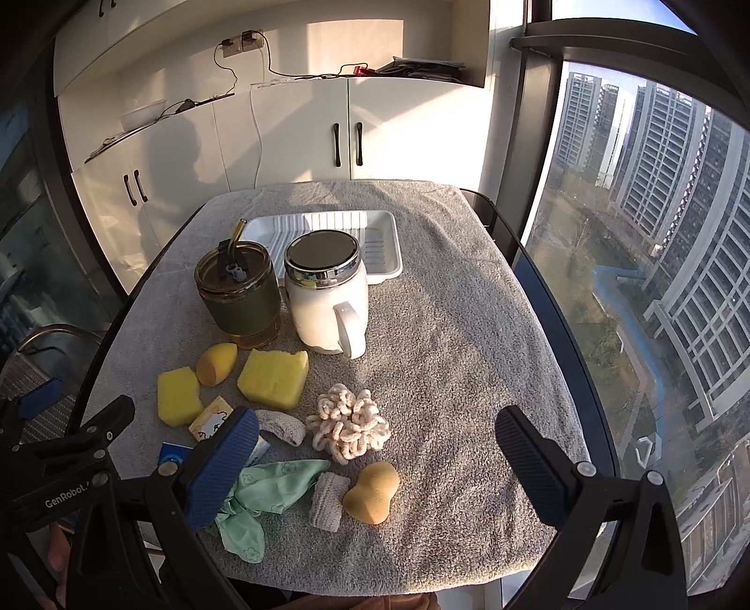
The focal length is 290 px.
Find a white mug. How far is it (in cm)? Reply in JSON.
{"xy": [326, 274], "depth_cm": 25.1}
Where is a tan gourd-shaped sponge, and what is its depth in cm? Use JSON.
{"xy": [368, 500], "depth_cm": 19.5}
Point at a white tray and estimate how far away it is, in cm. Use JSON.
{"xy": [373, 227], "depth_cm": 50.8}
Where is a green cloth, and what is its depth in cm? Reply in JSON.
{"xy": [266, 488], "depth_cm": 20.0}
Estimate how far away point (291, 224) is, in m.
0.499
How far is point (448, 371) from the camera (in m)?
0.313
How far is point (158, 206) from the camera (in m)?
0.725
